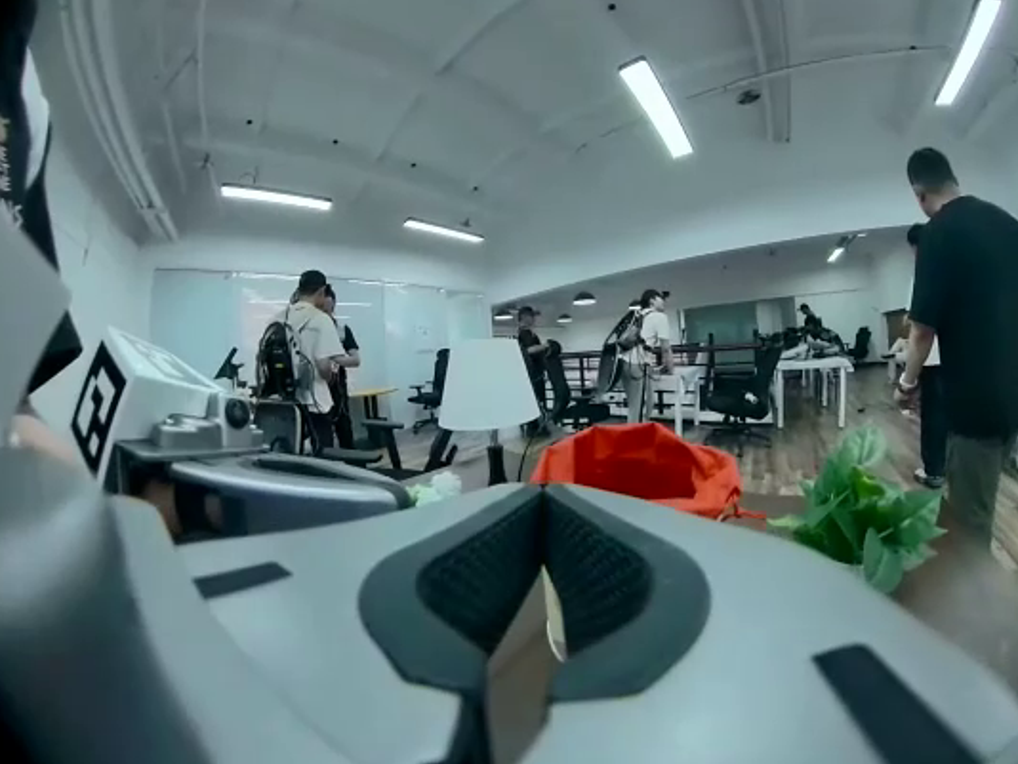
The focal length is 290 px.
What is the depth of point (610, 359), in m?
2.437
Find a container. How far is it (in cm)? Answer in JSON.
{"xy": [639, 462], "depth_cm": 32.5}
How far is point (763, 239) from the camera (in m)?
2.870
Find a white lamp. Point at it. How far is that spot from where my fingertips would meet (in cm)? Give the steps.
Where the fingertips would meet: pixel (531, 480), depth ≈ 10.7 cm
White lamp: pixel (485, 387), depth ≈ 54.4 cm
Ahead = object depth - fingertip depth = 54.4 - 10.7 = 43.7 cm
Right of the fingertips ≈ -11.8 cm
Down from the fingertips ≈ 2.8 cm
Distance = √(ahead² + right² + down²) = √(43.7² + (-11.8)² + 2.8²) = 45.4 cm
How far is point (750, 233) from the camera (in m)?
2.957
